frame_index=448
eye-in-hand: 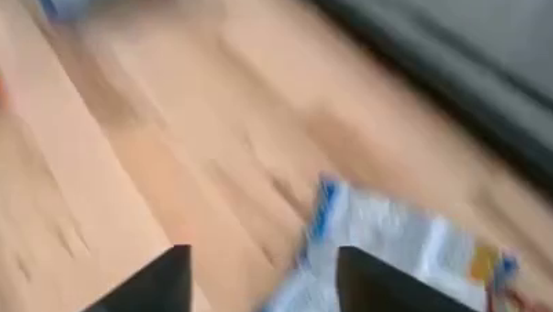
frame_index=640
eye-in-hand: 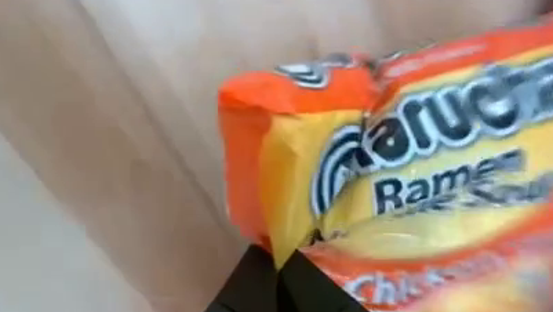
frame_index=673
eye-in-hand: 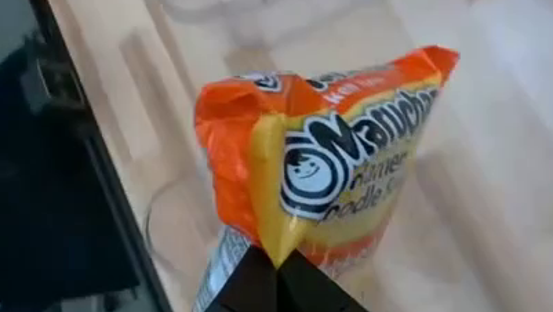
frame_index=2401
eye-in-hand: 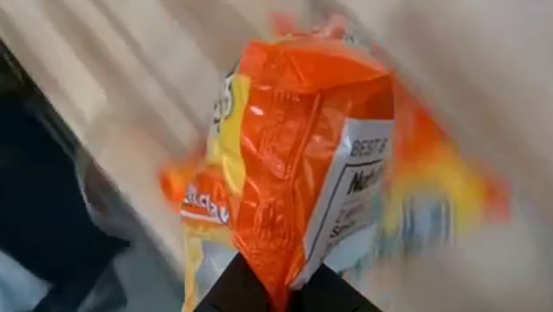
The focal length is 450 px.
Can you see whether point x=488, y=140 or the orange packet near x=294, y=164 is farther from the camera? Point x=488, y=140
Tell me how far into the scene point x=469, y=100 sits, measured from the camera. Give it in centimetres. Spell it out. Twenty-five centimetres
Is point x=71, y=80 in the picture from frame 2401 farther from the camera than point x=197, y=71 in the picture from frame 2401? Yes
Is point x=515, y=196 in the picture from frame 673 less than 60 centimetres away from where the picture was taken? Yes
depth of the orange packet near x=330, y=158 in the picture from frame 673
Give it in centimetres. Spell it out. Ten centimetres
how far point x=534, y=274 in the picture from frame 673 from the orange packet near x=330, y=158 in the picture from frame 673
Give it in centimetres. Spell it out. Twenty-five centimetres
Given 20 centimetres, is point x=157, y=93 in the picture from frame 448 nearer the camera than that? No
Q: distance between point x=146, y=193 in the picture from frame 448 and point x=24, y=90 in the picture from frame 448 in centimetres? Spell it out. Thirteen centimetres
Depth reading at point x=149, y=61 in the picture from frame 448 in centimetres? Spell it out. Thirty-five centimetres
